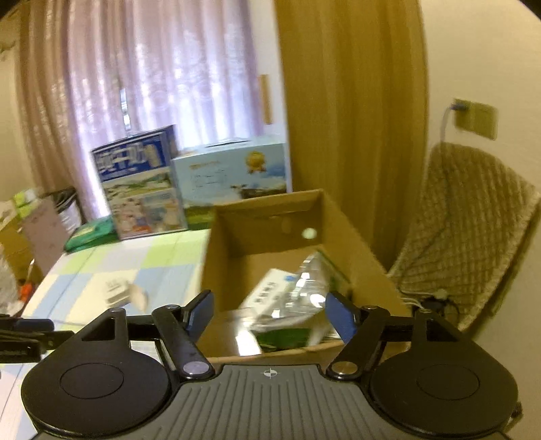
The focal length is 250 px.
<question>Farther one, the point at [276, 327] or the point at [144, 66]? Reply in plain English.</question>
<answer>The point at [144, 66] lies farther out.</answer>
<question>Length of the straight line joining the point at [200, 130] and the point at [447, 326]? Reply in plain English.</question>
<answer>Roughly 61.6 inches in a straight line.</answer>
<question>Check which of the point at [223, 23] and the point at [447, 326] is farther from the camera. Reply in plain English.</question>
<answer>The point at [223, 23] is more distant.</answer>
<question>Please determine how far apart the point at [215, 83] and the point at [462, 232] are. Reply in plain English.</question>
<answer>Best guess: 55.7 inches.</answer>
